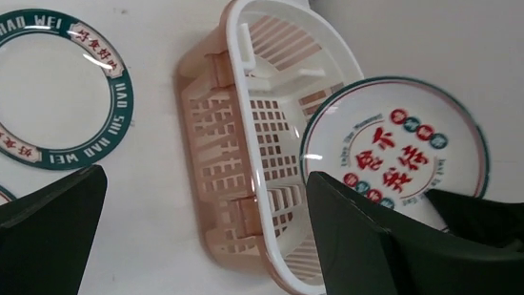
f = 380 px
Which side edge of the image, right or left, would the plate @ (x=395, y=138) reach first if pushed sideways along the shortest route out? Answer: right
Say someone nudges the plate @ (x=395, y=138) straight toward the middle of the picture. Would it slide left or right? Answer: left
